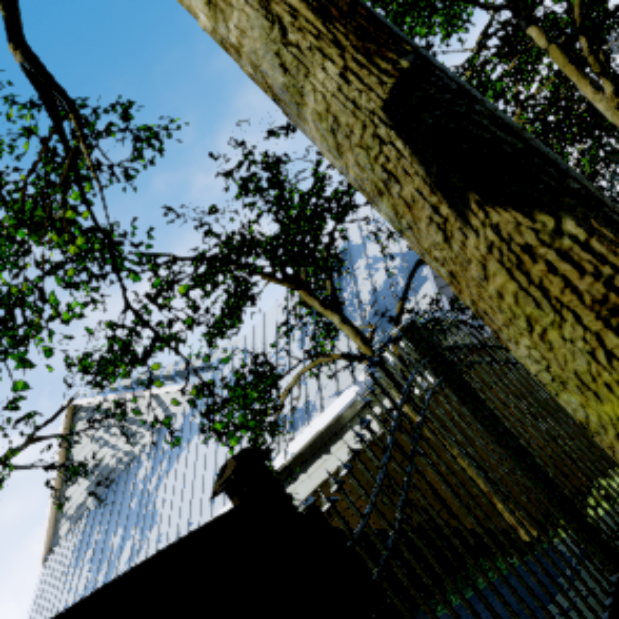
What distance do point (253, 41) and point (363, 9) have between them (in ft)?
1.30

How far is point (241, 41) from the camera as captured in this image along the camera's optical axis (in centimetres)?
222

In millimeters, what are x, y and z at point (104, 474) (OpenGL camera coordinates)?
(-6585, -5035, -22552)

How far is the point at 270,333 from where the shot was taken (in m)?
17.4

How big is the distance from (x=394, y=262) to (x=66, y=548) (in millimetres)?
15988

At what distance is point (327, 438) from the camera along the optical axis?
1428 cm

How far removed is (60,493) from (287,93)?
24.1 metres

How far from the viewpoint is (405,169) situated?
199 cm

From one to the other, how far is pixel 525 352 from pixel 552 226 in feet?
1.29

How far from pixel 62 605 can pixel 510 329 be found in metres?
22.2

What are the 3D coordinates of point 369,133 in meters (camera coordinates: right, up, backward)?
(0.18, 0.55, -2.03)

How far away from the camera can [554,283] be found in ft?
5.94

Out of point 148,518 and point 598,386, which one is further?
point 148,518

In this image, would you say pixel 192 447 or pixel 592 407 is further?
pixel 192 447

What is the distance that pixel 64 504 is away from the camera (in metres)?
22.1

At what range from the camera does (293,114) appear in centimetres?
225

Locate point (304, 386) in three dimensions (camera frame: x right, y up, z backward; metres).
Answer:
(-0.13, -1.47, -14.62)

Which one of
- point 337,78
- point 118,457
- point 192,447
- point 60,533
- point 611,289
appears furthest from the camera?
point 60,533

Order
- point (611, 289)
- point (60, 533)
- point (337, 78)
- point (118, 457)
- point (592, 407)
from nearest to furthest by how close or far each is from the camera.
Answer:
point (611, 289) → point (592, 407) → point (337, 78) → point (118, 457) → point (60, 533)

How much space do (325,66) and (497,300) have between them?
0.88 m

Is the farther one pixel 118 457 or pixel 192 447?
pixel 118 457

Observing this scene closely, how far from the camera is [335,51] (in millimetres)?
2033

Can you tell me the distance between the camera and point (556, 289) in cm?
181
